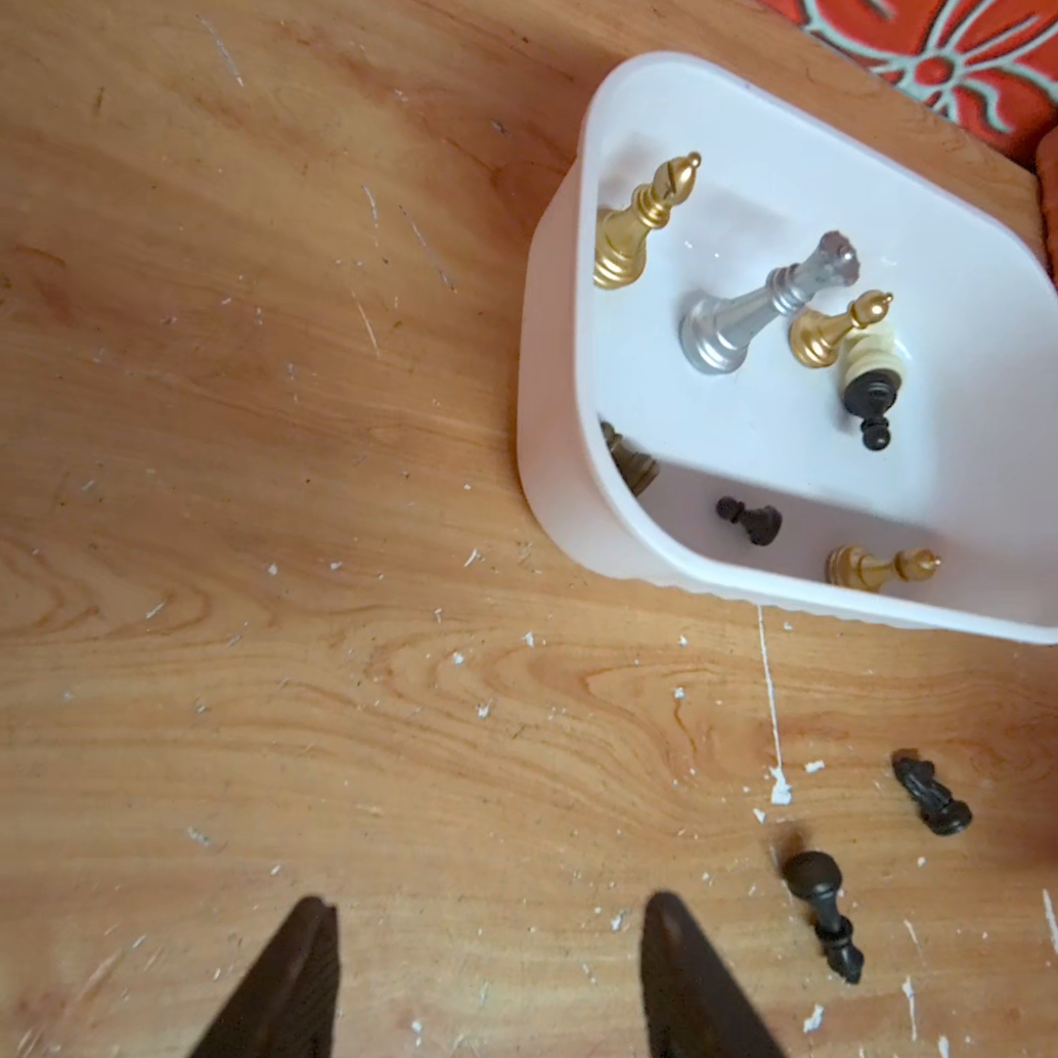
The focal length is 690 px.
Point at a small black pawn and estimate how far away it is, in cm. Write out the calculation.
Location: (811, 872)
Edge pixels: (800, 853), (862, 969)
Apparent size = √((862 - 800)² + (969 - 853)²) = 132 px
Actual size ≈ 4.6 cm
Distance = focal length × actual size / apparent size = 690 × 4.6 / 132 = 24.0 cm
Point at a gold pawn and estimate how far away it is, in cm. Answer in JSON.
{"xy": [818, 335], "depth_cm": 30.4}
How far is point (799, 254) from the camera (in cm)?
29.7
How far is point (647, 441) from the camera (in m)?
0.268
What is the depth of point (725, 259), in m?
0.298
